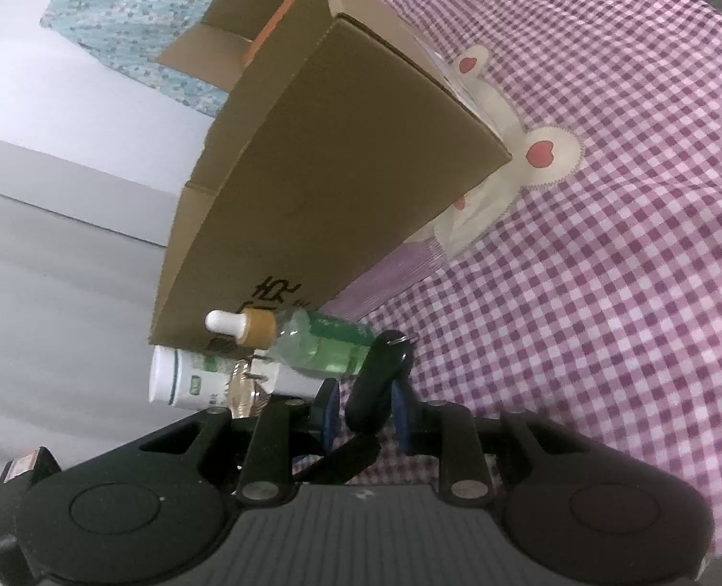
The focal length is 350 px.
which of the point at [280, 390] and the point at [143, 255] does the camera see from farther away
The point at [143, 255]
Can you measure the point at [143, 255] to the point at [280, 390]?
1208 millimetres
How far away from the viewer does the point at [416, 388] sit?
174 millimetres
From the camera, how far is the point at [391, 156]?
153 millimetres
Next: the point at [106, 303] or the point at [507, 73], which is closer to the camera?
The point at [507, 73]
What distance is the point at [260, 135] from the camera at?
133 millimetres
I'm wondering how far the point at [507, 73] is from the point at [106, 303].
1267 millimetres
